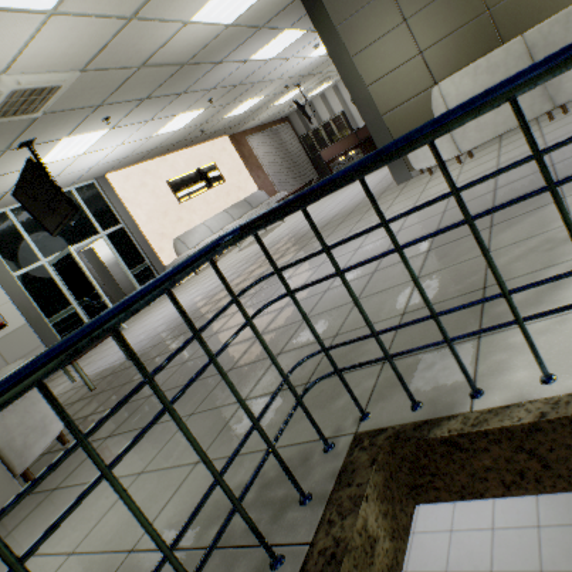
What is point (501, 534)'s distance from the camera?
5.08 meters

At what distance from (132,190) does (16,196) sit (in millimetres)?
4973

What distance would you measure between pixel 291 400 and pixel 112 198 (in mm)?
10230

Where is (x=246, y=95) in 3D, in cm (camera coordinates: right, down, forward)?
(-99, -488, 1138)

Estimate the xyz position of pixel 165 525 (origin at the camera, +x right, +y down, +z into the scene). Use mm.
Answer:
(-528, 1059, 2131)

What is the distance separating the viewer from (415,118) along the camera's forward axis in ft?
22.3

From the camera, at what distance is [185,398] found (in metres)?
3.57

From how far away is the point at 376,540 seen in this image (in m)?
1.56

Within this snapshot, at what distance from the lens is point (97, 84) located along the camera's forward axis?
595 centimetres

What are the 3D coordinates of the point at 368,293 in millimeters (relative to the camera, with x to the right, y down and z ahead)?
(629, 45, 3403)

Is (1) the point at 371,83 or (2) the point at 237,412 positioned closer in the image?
(2) the point at 237,412

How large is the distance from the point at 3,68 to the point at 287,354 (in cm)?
397

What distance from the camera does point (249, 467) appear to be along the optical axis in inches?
85.2

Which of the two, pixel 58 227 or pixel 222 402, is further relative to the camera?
pixel 58 227

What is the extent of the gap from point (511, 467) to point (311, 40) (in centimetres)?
1002

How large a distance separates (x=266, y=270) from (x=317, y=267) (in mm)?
1828

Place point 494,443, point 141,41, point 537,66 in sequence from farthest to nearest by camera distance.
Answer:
1. point 141,41
2. point 494,443
3. point 537,66

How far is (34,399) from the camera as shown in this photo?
13.2ft

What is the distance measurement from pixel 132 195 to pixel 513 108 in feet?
38.7

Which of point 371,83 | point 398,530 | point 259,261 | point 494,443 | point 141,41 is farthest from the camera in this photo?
point 259,261

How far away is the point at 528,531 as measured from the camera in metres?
4.93

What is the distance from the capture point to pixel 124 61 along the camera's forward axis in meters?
5.71

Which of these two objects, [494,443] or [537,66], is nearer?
[537,66]
